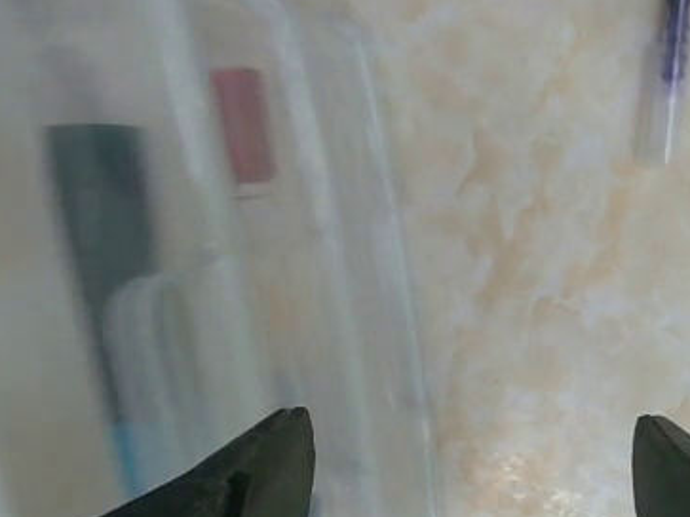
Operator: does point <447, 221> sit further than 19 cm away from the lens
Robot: Yes
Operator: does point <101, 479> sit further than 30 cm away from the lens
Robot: No
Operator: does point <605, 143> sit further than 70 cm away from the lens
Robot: No
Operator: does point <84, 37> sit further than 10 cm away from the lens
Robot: Yes
